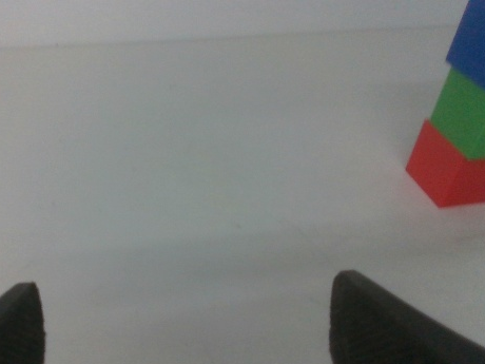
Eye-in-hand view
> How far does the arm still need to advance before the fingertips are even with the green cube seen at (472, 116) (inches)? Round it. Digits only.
9
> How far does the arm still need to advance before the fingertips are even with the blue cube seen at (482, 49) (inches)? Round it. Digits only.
8
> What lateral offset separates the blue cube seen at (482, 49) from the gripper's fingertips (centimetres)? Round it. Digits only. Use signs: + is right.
+19
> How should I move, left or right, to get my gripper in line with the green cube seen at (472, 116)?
right
